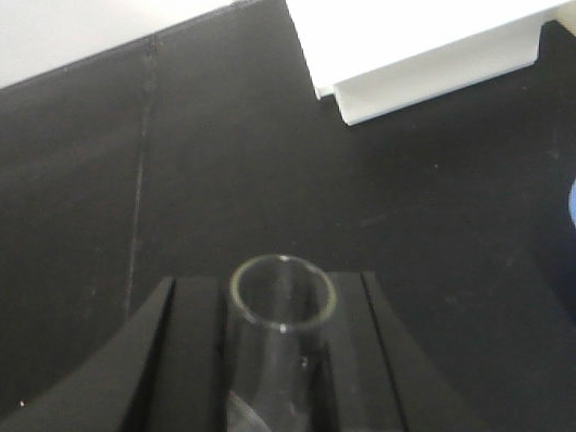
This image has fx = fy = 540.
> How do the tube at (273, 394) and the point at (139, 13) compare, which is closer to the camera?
Going with the tube at (273, 394).
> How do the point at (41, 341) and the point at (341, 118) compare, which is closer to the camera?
Going with the point at (41, 341).
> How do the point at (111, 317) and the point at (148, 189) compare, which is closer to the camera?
Going with the point at (111, 317).
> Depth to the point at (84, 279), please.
It's 34.7 cm away.
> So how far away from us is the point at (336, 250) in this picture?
Looks like 30.2 cm.
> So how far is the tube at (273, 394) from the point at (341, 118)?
Somewhere around 30.4 cm.
